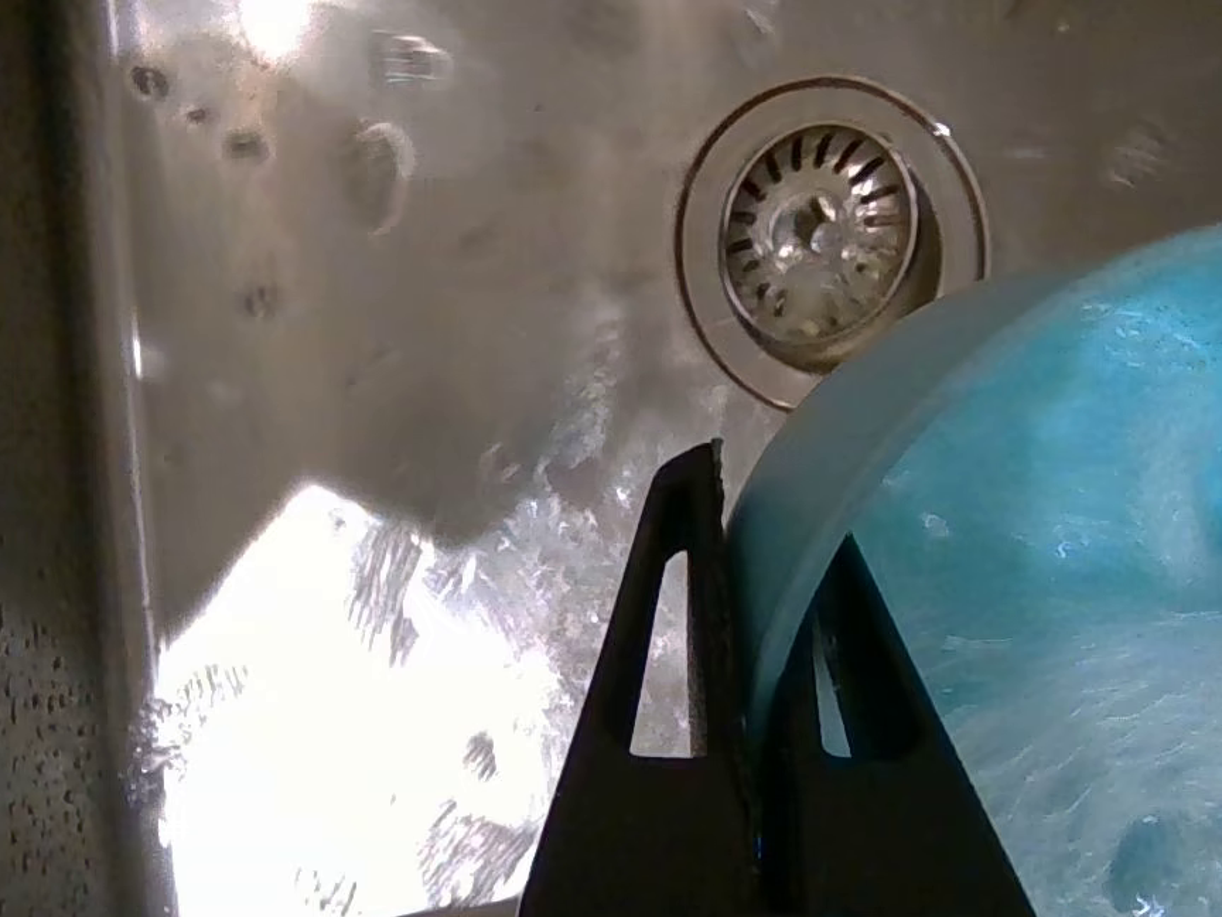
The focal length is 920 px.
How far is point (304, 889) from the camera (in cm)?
29.7
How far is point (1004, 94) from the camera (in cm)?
32.2
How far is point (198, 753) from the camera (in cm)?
28.6
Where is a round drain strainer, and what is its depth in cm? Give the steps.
Location: (818, 245)
Edges: (749, 328), (885, 146)
Size in the image = sqrt((885 - 749)^2 + (328 - 146)^2) = 227 px
Real size ≈ 7.9 cm
Depth = focal length * real size / size in the image = 920 * 7.9 / 227 = 32.0 cm
